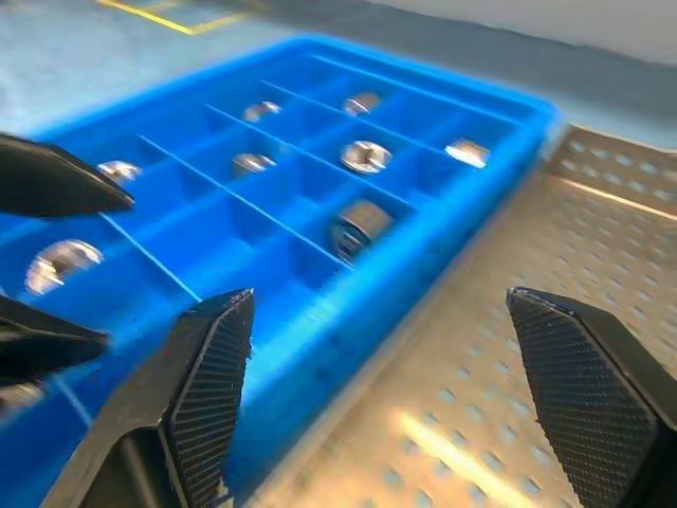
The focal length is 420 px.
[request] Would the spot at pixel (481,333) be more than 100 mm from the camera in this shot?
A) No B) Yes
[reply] B
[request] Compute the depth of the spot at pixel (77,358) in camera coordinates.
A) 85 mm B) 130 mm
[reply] B
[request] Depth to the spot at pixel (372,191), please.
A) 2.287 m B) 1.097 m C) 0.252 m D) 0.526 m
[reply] C
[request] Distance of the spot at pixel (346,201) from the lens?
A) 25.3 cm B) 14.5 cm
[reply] A
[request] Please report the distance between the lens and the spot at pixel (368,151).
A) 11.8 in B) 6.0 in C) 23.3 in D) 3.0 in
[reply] A
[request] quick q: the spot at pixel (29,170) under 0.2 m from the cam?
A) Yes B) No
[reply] A
